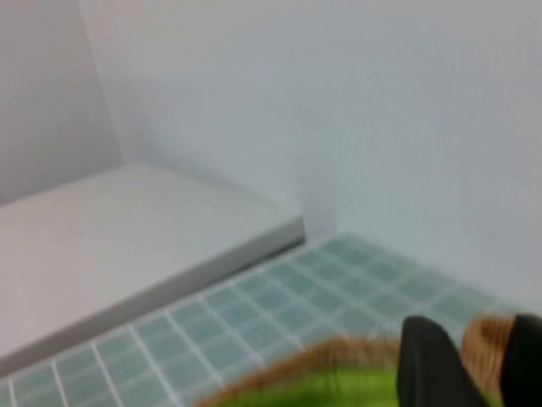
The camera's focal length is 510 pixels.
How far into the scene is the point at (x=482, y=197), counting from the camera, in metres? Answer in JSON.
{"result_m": 0.453}

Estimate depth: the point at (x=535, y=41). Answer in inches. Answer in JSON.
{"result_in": 14.6}

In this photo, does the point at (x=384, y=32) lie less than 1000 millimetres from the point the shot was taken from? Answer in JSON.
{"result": true}

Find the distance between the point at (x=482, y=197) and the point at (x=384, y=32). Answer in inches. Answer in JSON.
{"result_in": 6.8}

